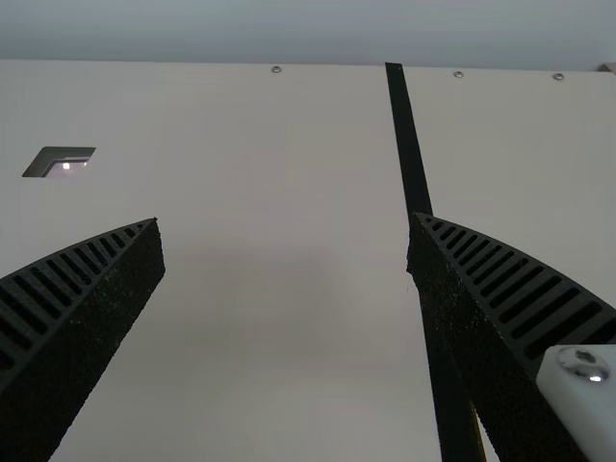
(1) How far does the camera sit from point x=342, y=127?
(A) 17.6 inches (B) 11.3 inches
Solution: A
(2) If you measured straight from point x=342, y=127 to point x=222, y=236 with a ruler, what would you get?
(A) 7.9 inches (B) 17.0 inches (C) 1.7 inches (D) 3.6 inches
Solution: A
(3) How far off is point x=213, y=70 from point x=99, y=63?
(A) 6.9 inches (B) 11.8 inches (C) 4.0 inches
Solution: A
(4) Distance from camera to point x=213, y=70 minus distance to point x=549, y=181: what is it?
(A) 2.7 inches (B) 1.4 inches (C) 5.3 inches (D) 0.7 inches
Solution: C
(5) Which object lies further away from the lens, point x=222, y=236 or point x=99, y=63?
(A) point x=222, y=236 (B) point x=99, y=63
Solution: B
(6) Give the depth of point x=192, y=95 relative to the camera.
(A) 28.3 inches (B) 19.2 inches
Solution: B
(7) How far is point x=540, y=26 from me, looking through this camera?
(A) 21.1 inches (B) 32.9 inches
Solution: A
